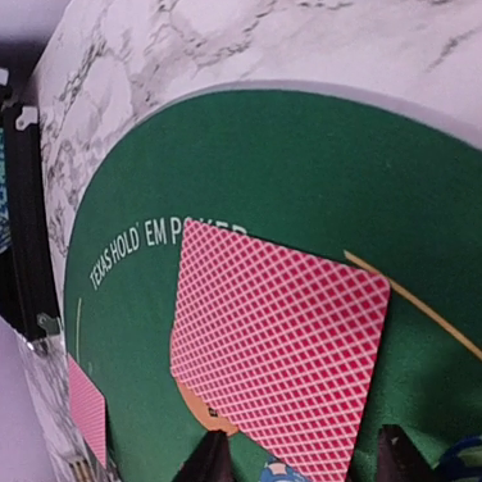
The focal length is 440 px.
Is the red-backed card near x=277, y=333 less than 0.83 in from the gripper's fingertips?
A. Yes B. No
B
